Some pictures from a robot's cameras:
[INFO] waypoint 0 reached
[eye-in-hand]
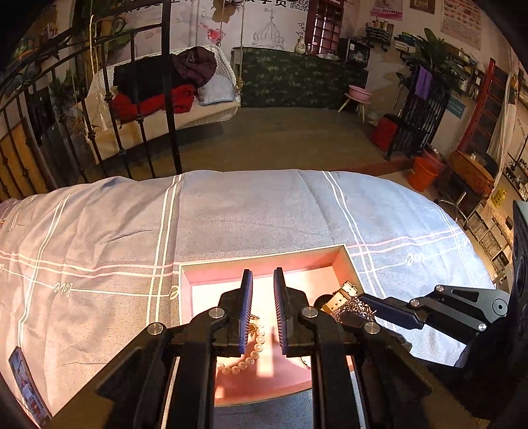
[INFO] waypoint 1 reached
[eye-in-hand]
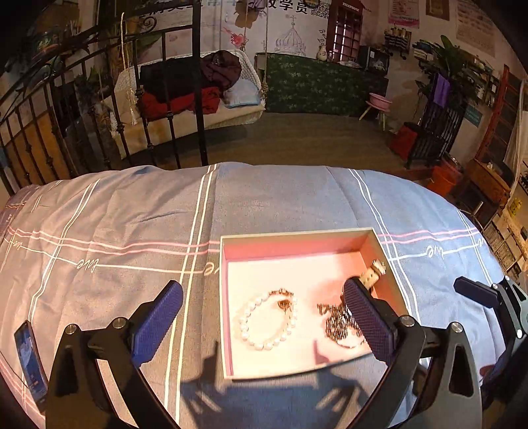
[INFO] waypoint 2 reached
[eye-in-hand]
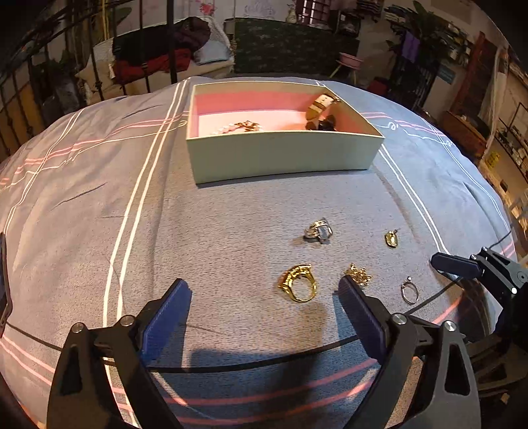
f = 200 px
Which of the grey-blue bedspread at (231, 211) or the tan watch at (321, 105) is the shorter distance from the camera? the grey-blue bedspread
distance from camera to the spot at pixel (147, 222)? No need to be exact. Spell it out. one hundred fifty-seven millimetres
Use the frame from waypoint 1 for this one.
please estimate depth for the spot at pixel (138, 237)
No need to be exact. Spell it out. two hundred eighty-five millimetres
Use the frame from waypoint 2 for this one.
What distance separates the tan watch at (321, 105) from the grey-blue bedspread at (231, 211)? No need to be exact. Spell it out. one hundred sixty-nine millimetres
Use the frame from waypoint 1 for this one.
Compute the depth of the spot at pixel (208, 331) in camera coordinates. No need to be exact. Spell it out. one hundred ninety-eight millimetres
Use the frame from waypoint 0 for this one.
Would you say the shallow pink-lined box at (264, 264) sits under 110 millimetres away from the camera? no
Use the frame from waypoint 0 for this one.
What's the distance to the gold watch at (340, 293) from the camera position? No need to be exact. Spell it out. one hundred ninety millimetres
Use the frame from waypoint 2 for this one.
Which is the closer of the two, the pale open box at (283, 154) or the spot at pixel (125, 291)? the spot at pixel (125, 291)
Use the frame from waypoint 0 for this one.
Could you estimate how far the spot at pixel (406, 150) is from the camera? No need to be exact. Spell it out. one thousand six hundred sixty-six millimetres
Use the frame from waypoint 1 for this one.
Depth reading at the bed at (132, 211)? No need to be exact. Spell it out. three hundred twenty-one millimetres
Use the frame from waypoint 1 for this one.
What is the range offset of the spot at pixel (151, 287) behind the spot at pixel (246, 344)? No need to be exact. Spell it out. forty-four millimetres
